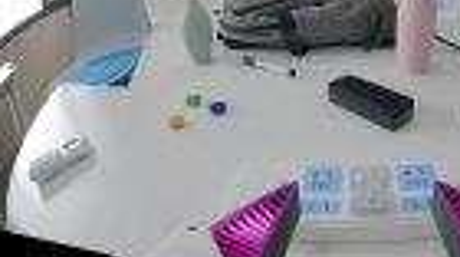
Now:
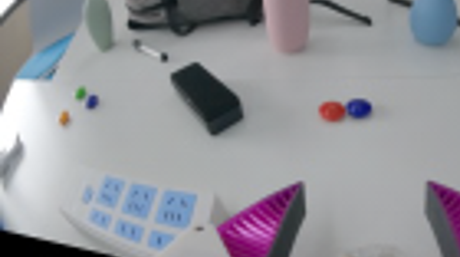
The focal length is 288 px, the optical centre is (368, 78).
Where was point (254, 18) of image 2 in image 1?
[369, 45]
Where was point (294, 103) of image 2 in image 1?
[444, 107]
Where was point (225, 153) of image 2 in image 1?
[409, 142]
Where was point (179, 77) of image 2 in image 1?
[339, 85]
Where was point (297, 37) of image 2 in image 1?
[424, 60]
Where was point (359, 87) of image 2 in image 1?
out of view
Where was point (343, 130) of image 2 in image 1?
out of view
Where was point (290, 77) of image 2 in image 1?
[429, 90]
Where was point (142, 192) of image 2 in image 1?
[368, 171]
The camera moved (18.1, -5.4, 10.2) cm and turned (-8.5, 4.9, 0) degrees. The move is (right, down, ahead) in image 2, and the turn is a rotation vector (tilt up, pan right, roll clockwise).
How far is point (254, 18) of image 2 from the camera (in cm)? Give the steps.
Match in image 1: (369, 45)
Lens distortion: too large to triangulate
Depth: about 54.5 cm
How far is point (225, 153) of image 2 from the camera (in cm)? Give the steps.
Match in image 1: (409, 142)
Lens distortion: too large to triangulate
Depth: about 28.3 cm
